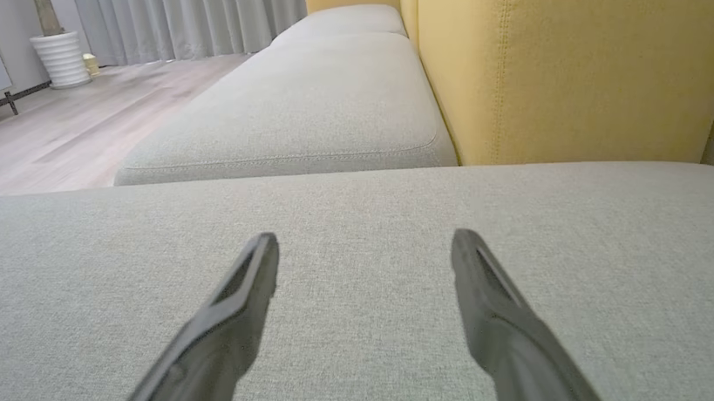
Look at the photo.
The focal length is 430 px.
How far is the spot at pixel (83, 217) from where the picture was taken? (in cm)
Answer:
The camera is 43.5cm from the spot at pixel (83, 217).
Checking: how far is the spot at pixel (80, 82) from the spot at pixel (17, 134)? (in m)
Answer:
About 1.222m, straight-line.
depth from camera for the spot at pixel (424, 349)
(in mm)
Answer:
It's about 242mm away.
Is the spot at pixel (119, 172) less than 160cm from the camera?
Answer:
yes
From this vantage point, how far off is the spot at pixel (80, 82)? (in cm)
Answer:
Looks like 321.5cm.
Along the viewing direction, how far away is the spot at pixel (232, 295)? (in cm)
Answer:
Around 8.8cm.
